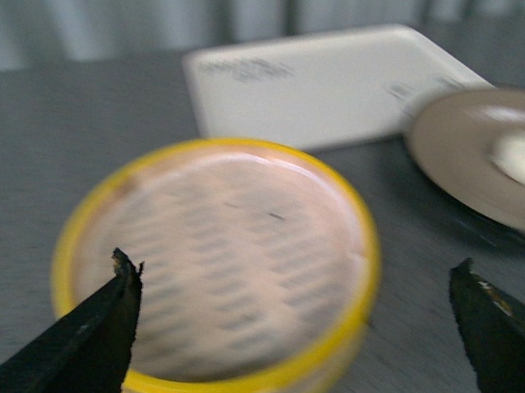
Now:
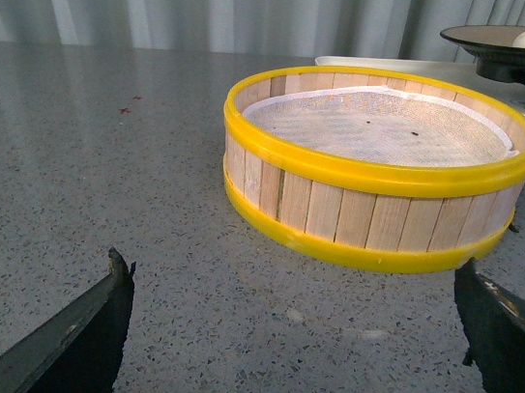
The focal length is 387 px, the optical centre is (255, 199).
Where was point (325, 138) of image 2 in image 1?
[185, 251]
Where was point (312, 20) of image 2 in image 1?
[182, 12]
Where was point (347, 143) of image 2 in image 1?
[208, 254]
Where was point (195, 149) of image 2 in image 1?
hidden
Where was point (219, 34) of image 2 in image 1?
[80, 40]
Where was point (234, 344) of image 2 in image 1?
out of view
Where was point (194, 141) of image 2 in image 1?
hidden
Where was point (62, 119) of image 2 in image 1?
out of view
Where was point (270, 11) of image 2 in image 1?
[132, 5]
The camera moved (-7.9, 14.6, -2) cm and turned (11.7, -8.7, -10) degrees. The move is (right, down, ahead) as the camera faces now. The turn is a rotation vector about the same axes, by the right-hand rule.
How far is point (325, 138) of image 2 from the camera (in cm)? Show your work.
Same point in image 1: (185, 251)
Lens distortion: small
With the camera's turn undone = (185, 251) rotated by (-11.7, 8.7, 10) degrees = (227, 324)
Disparity in y = 324 - 138 = 186 px
Pixels from centre = 324 - 199 = 125 px
Depth = (focal length · move down - pixels from centre · move ahead) / disparity = (387 · 14.6 - 125 · (-2)) / 186 = (5650.2 - (-250)) / 186 = 5900.2 / 186 = 31.7 cm
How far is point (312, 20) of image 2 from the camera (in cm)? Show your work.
Same point in image 1: (182, 12)
Lens distortion: small
With the camera's turn undone = (182, 12) rotated by (-11.7, 8.7, 10) degrees = (269, 99)
Disparity in y = 99 - 20 = 79 px
Pixels from centre = 99 - 199 = -100 px
Depth = (focal length · move down - pixels from centre · move ahead) / disparity = (387 · 14.6 - (-100) · (-2)) / 79 = (5650.2 - 200) / 79 = 5450.2 / 79 = 69.0 cm
